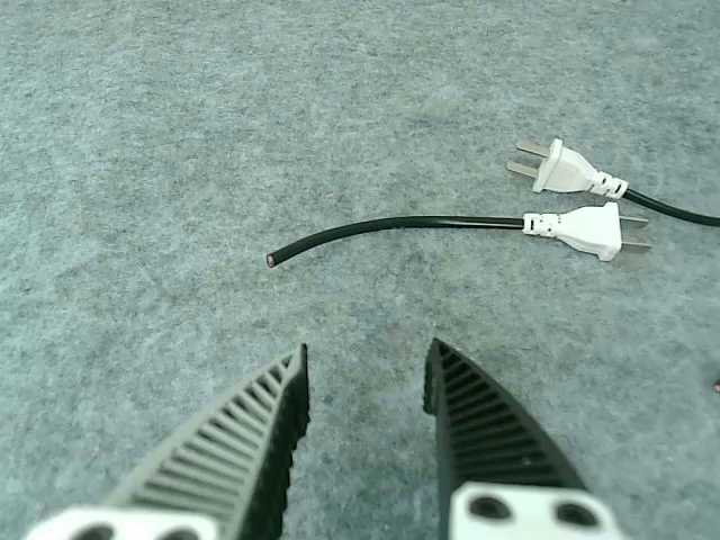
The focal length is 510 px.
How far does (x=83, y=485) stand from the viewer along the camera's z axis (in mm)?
170

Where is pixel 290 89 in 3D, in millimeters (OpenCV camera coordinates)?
(-39, -104, 292)

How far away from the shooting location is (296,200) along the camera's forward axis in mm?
243

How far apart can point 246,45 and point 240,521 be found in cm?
30.5

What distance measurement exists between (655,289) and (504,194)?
77mm

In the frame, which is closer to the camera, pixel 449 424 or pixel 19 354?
pixel 449 424

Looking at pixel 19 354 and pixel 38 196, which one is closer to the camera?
pixel 19 354

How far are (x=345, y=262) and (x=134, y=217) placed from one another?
102mm

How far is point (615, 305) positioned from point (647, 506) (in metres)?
0.077

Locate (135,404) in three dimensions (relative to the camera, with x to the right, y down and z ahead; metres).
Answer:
(-0.081, 0.049, 0.186)

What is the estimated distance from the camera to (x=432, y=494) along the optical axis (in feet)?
0.553

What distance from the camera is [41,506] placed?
0.547 ft

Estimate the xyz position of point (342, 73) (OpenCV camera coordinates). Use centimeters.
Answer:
(-0.9, -11.6, 30.1)

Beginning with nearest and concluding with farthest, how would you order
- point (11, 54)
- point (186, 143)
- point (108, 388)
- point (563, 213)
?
point (108, 388)
point (563, 213)
point (186, 143)
point (11, 54)

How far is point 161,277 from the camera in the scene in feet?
0.716

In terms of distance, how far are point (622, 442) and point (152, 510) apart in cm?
16.1

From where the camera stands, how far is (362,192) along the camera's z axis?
0.806 feet

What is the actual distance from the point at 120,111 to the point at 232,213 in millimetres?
102

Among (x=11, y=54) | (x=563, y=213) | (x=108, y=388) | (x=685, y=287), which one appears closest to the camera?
(x=108, y=388)

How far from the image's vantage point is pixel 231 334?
0.202 meters

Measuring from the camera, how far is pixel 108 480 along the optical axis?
17.1 cm

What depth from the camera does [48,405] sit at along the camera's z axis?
0.611 feet

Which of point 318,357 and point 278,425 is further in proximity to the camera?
point 318,357
